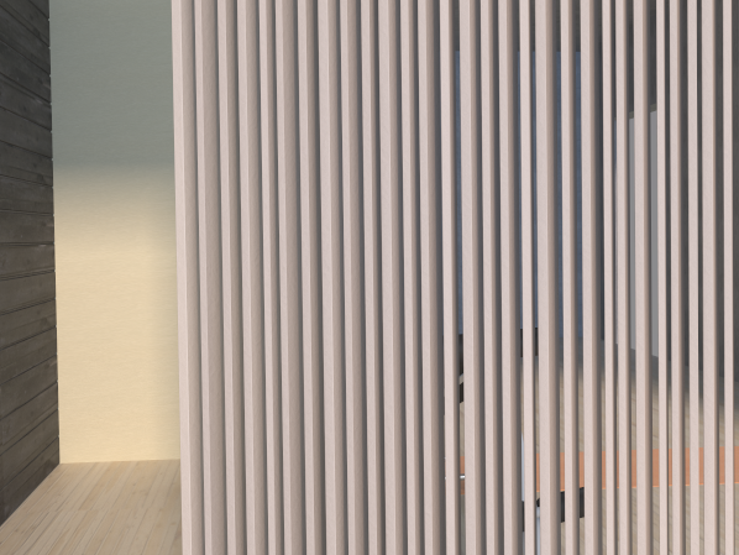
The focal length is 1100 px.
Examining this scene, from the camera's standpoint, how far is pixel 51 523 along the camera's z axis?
4.01 metres

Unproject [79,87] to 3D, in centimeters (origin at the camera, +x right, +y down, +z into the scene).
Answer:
(-132, -87, 501)

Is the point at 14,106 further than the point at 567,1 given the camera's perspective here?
Yes

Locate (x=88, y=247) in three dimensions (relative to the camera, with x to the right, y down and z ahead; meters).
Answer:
(-1.28, -0.14, 5.04)

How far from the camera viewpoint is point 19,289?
170 inches

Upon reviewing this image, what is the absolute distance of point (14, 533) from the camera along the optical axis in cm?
388

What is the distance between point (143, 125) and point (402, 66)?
3.63 meters

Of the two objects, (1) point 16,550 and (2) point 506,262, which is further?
(1) point 16,550

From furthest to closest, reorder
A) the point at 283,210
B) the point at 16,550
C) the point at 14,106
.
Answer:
the point at 14,106
the point at 16,550
the point at 283,210

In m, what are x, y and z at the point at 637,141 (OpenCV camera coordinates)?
(0.40, -0.20, 1.64)

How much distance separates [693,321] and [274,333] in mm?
633

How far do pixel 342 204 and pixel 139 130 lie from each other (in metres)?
3.60

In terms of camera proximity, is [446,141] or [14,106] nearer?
[446,141]

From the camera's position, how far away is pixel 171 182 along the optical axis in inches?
199

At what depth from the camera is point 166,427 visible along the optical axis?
16.8ft

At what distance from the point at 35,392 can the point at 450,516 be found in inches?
130

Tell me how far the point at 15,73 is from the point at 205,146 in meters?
3.02

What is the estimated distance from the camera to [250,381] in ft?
5.24

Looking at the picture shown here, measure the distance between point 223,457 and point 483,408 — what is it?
0.40 meters

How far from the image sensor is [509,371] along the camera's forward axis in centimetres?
163

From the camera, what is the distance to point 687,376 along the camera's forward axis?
7649mm

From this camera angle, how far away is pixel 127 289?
5068 millimetres

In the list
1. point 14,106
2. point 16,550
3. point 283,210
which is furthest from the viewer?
point 14,106
